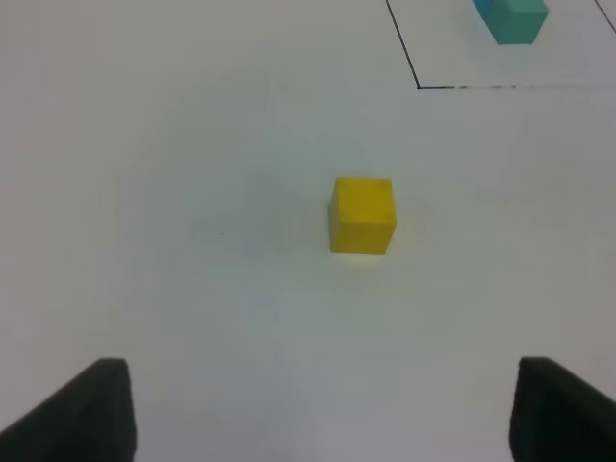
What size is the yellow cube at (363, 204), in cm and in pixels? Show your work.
Physical span ≈ 5.4 cm
Edge pixels: (363, 177), (363, 253)
Apparent span = 253 - 177 = 76 px
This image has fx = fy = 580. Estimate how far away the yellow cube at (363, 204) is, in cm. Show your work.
Distance from the camera = focal length × physical span / apparent span = 580 × 5.4 / 76 = 41.2 cm
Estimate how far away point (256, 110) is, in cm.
50.7
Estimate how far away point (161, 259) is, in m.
0.404
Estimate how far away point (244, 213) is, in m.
0.436
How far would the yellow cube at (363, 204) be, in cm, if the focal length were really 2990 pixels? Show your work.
Distance from the camera = focal length × physical span / apparent span = 2990 × 5.4 / 76 = 212.4 cm
